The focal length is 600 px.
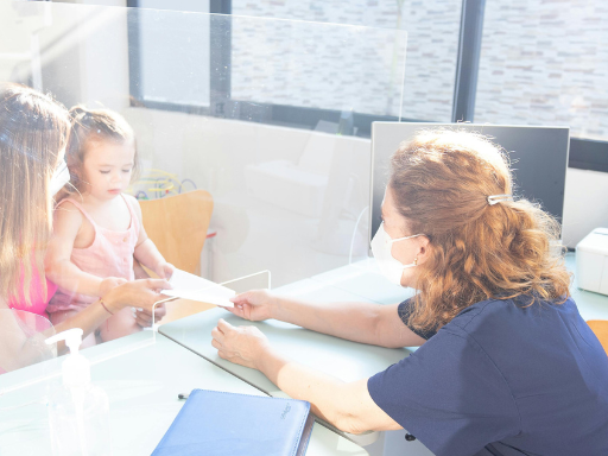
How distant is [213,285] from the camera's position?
4.46 feet

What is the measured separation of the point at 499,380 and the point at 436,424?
0.11m

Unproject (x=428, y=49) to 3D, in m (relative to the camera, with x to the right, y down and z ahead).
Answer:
(0.49, -0.71, 2.37)

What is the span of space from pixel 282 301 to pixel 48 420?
0.52 meters

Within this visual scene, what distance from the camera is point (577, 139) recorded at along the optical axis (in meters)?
1.99

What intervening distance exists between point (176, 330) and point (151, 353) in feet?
0.30

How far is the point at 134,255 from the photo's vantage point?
1.16 m

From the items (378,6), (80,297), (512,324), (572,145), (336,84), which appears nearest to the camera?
(512,324)

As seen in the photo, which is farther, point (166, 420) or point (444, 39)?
point (444, 39)

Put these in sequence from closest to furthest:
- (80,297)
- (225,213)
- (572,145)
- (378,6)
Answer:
(80,297) < (225,213) < (572,145) < (378,6)

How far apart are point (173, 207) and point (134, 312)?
0.73 feet

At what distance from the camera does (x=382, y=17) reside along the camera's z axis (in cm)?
249

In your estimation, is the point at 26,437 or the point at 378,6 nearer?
the point at 26,437

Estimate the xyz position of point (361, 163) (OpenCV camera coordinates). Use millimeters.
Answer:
(175, -196, 1823)

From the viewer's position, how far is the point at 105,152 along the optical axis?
103cm

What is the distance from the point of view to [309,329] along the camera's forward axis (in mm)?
1293

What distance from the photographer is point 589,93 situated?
79.5 inches

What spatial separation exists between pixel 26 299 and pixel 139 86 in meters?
0.41

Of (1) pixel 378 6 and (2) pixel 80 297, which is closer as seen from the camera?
(2) pixel 80 297

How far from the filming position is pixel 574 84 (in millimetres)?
2058

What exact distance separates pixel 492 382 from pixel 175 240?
69cm

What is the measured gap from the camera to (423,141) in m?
1.04

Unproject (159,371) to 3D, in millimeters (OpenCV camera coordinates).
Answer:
(-263, 261, 1113)
